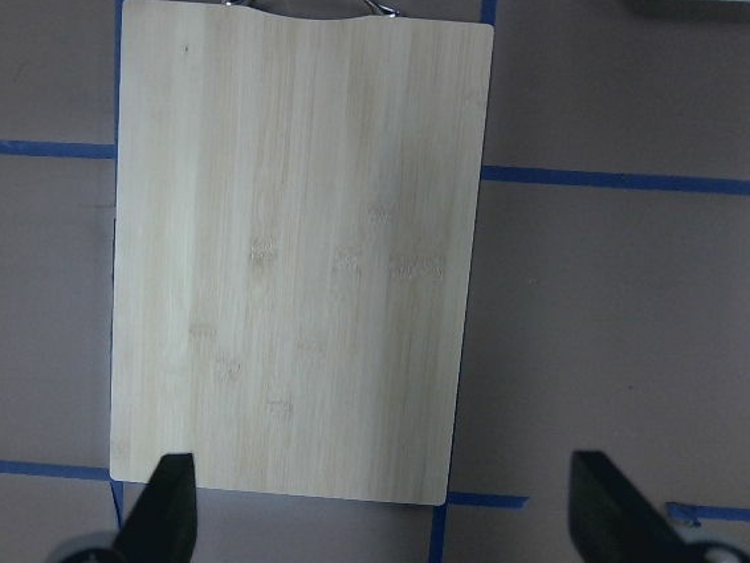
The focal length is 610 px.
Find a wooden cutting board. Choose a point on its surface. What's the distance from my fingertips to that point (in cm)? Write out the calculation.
Where the fingertips would meet: pixel (377, 467), depth ≈ 16.0 cm
Wooden cutting board: pixel (301, 155), depth ≈ 41.0 cm
Forward = object depth − fingertip depth = 41.0 − 16.0 = 25.0 cm
Right of the fingertips ≈ -3.1 cm
Down from the fingertips ≈ -11.9 cm
Total distance = √(forward² + right² + down²) = √(25.0² + (-3.1)² + (-11.9)²) = 27.9 cm
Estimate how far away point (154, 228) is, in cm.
41.9
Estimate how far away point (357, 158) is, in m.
0.410
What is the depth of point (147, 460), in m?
0.441
